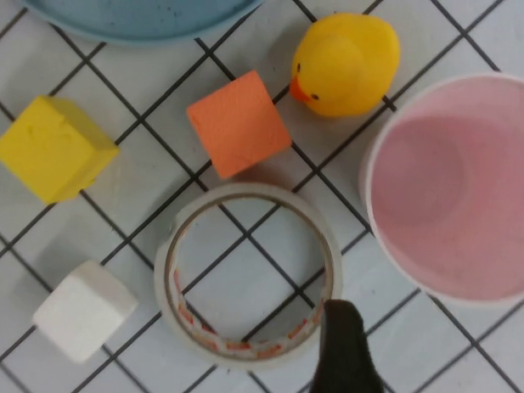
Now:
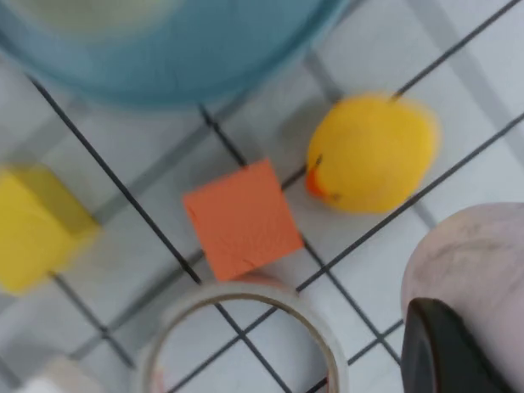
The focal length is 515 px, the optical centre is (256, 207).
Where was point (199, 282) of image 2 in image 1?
[206, 190]
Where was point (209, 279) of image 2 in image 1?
[215, 188]
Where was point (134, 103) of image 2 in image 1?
[138, 35]
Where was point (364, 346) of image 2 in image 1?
[355, 237]
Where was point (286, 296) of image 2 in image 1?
[282, 192]
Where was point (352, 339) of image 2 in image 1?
[345, 232]
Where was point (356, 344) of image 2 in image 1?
[348, 236]
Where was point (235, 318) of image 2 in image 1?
[240, 220]
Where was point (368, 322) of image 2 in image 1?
[357, 215]
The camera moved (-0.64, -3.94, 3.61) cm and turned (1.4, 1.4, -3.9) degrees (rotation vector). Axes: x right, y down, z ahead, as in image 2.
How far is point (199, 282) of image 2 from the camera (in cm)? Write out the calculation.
Same point in image 1: (206, 190)
Lens distortion: small
Corrected for the turn = (206, 190) rotated by (-1.4, -1.4, 3.9) degrees = (194, 199)
Parallax in y = 199 − 282 = -83 px
Pixels from centre = 199 − 207 = -8 px
Depth = (focal length × move down − pixels from centre × move ahead) / parallax = (515 × (-3.94) − (-8) × 3.61) / (-83) = (-2029.1 − (-28.88)) / (-83) = -2000.22 / (-83) = 24.1 cm
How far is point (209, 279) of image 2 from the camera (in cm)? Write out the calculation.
Same point in image 1: (215, 188)
Lens distortion: small
Corrected for the turn = (215, 188) rotated by (-1.4, -1.4, 3.9) degrees = (203, 197)
Parallax in y = 197 − 279 = -82 px
Pixels from centre = 197 − 207 = -10 px
Depth = (focal length × move down − pixels from centre × move ahead) / parallax = (515 × (-3.94) − (-10) × 3.61) / (-82) = (-2029.1 − (-36.1)) / (-82) = -1993 / (-82) = 24.3 cm
